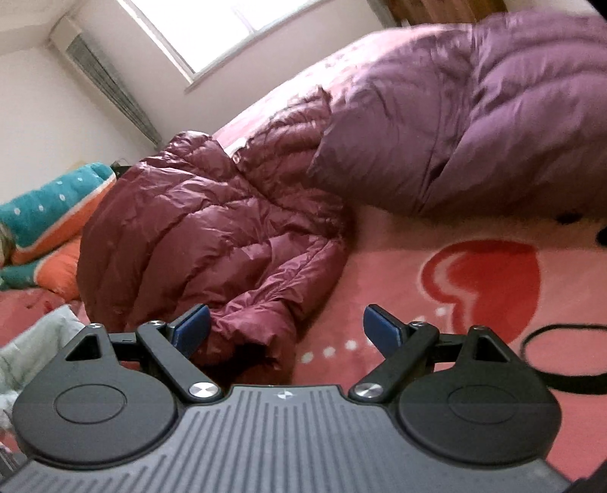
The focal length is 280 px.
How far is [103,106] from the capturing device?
193.1cm

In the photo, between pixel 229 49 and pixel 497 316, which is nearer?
pixel 497 316

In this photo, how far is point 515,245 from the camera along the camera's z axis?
0.483ft

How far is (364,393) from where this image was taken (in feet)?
0.198

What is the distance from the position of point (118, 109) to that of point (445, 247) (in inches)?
114.26

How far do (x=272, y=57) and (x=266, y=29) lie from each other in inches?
10.53

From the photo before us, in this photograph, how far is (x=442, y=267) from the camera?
0.178 m

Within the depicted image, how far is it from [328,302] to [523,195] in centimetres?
17.1

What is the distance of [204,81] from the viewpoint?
2.020 m

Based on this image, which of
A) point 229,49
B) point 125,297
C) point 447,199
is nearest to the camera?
point 447,199

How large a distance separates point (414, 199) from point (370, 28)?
2.386 meters

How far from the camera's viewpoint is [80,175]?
93.1 centimetres

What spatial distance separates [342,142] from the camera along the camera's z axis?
0.206m

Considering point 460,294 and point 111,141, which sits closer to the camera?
point 460,294

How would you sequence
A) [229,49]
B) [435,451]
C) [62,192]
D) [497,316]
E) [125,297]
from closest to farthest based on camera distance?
[435,451] < [497,316] < [125,297] < [62,192] < [229,49]

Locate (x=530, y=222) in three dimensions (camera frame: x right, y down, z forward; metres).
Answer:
(0.161, -0.020, 0.147)

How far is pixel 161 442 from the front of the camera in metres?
0.040

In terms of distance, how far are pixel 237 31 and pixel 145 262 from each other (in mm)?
2469

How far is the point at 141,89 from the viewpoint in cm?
199.4

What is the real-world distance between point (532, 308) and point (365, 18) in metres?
2.484

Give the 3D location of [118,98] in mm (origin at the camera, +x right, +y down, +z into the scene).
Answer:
(-1660, -1414, 1929)

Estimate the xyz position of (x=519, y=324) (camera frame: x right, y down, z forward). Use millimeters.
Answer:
(124, 41, 119)

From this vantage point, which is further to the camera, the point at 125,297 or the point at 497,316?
the point at 125,297
